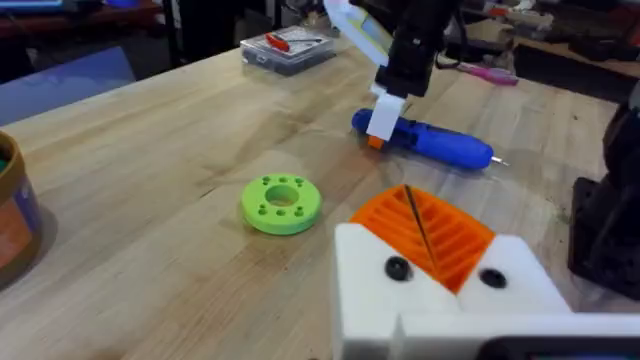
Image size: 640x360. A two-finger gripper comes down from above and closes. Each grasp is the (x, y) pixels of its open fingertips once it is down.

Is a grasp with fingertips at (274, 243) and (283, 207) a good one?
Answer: Yes

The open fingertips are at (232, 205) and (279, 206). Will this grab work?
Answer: Yes

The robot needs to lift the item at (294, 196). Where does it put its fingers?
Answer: [[280, 202], [283, 249]]

